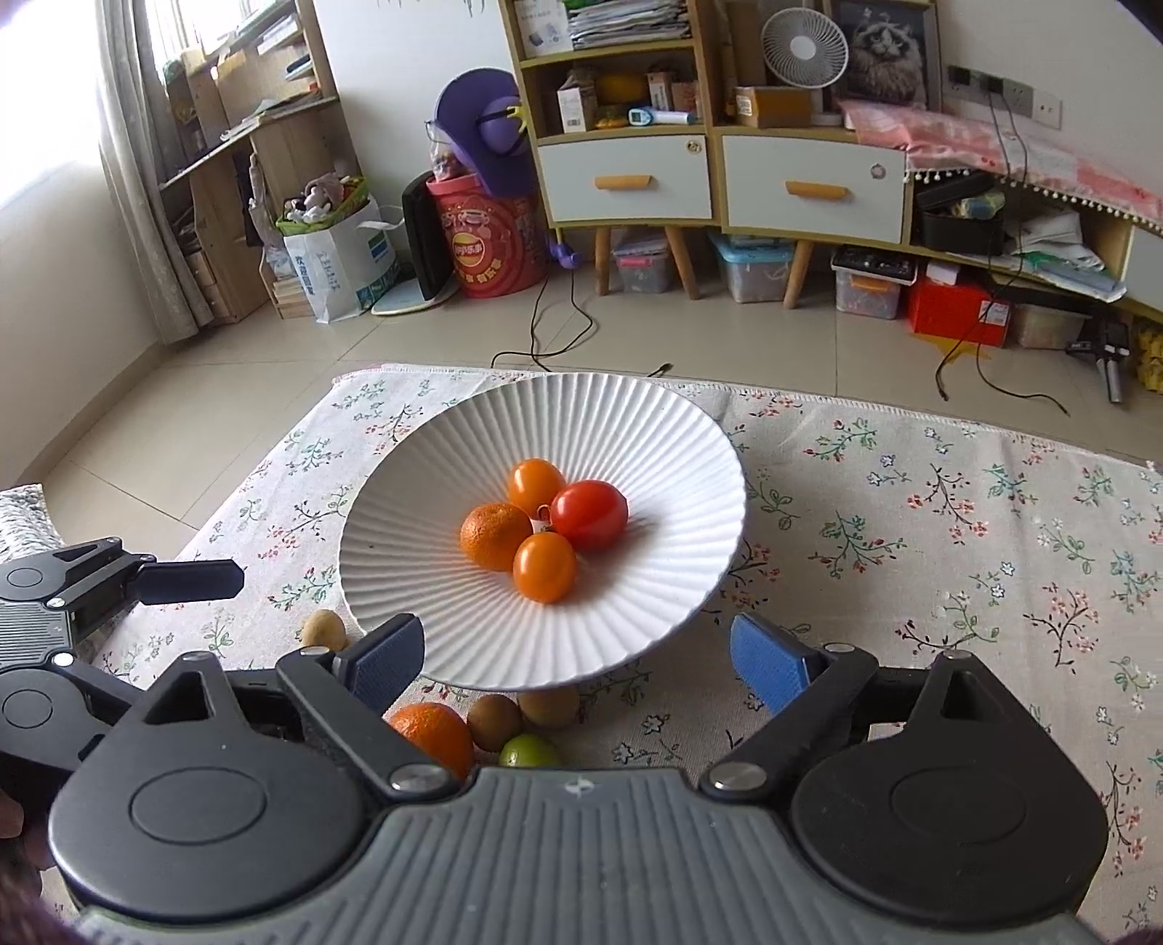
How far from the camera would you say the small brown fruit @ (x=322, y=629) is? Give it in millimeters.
Looks like 258 millimeters.

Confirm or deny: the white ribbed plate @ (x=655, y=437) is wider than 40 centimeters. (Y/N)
N

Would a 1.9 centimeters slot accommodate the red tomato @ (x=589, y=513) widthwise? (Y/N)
N

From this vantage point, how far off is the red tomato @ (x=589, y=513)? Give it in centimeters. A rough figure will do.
Close to 26 centimeters.

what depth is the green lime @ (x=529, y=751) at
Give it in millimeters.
About 195 millimeters.

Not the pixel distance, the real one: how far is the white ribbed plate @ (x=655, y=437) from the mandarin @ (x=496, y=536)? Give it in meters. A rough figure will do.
0.10 meters

